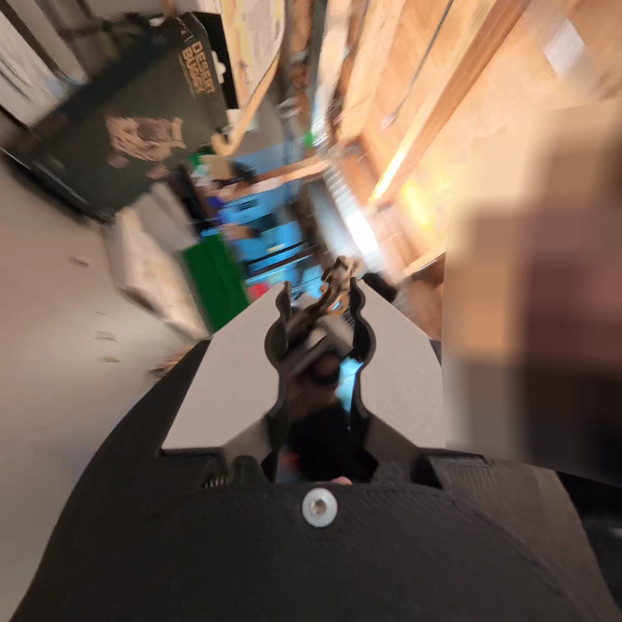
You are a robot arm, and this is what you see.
distance from camera to the spot at pixel 276,334? No need to be exact. Say it as you would aloud.
ten centimetres
the depth at the spot at pixel 8,360? No need to be exact. Say it as you would aloud.
fourteen centimetres
Find the distance between the spot at pixel 276,334 and the spot at pixel 548,29. No need to be exact. Say it as you would aloud.
three hundred twenty-eight centimetres
What's the as-the-crow-flies distance from the spot at pixel 493,4 to the spot at pixel 291,32? No need to be exact. Say it as you would aloud.
three hundred seventy-five centimetres
Could you work out the distance between the spot at pixel 8,360 and the spot at pixel 137,66? No need to be exact. Say it as you would aloud.
twenty-three centimetres
Depth comparison between the spot at pixel 291,32 and the spot at pixel 493,4: which is farther?
the spot at pixel 291,32
Would you say the spot at pixel 137,66 or the spot at pixel 548,29 is farther from the camera?
the spot at pixel 548,29
